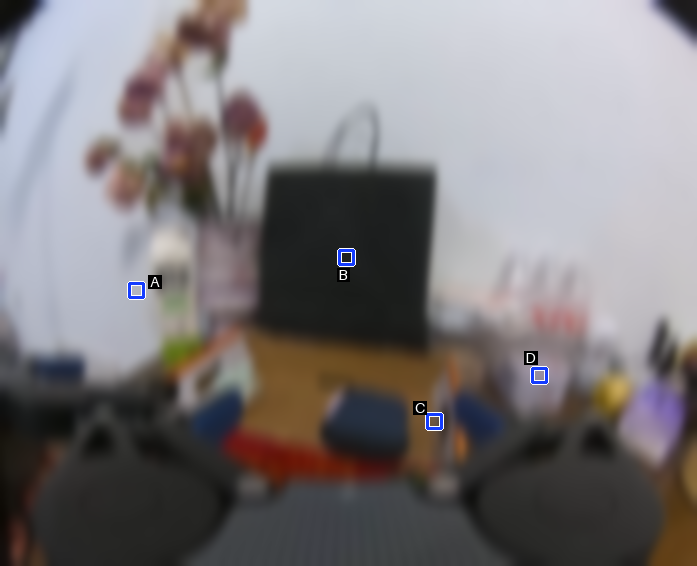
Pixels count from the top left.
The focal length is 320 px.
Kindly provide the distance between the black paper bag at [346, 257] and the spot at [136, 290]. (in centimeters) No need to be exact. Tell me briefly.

58 cm

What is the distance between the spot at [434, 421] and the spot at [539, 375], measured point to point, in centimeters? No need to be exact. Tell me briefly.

Straight line: 18 cm.

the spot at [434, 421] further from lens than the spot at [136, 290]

No.

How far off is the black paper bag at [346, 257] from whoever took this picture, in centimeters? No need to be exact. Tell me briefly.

Maybe 45 cm.

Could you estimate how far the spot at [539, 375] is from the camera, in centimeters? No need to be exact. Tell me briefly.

It's 41 cm away.

